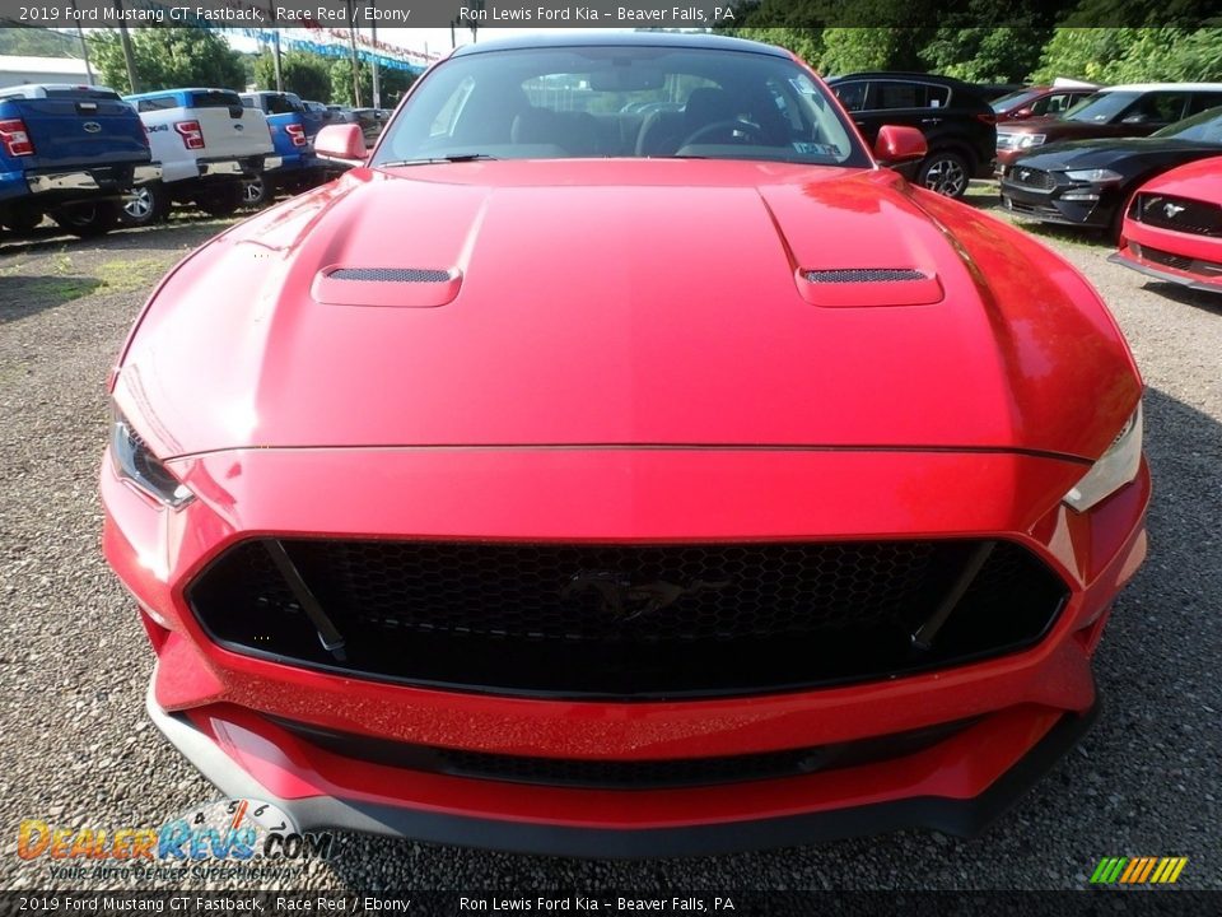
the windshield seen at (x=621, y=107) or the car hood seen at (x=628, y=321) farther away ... The windshield
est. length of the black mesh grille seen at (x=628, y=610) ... 5 ft
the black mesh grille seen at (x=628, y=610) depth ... 6 ft
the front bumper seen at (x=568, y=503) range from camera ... 5 ft
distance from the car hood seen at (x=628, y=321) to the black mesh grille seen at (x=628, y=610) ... 2 ft
